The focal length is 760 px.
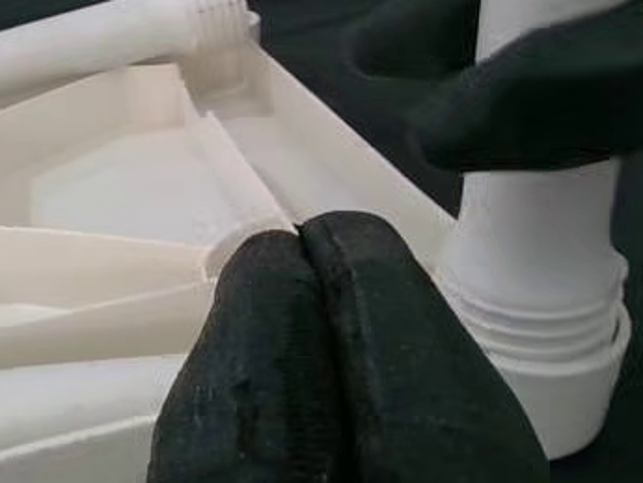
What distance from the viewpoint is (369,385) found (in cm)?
6.5

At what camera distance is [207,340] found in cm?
7.3

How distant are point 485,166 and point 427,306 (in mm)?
77

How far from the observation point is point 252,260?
0.082m

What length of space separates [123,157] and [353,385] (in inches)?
12.97

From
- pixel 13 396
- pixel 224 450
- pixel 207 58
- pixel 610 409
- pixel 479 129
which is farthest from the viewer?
pixel 207 58

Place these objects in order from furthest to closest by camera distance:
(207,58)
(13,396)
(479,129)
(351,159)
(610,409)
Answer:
(207,58), (351,159), (610,409), (13,396), (479,129)

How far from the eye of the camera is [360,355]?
68 millimetres

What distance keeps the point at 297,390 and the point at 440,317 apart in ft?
0.054

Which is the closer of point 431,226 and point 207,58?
point 431,226

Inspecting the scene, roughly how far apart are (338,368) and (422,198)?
0.201 metres

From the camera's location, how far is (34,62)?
14.37 inches

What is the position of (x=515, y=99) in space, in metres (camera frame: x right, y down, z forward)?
(0.034, -0.025, 0.136)

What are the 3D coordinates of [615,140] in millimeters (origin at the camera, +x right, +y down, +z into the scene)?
(53, -19, 141)

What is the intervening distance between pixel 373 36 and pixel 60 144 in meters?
0.230

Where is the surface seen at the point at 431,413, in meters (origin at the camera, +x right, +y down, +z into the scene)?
(0.009, 0.014, 0.063)

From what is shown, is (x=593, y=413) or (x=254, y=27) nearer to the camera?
(x=593, y=413)

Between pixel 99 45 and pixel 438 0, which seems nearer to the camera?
pixel 438 0

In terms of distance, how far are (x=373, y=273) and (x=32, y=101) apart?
33.4 cm

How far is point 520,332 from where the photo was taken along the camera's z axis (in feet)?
0.663

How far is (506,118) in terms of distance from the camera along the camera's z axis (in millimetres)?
137

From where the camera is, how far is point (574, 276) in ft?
0.651

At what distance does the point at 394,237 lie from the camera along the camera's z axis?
87mm
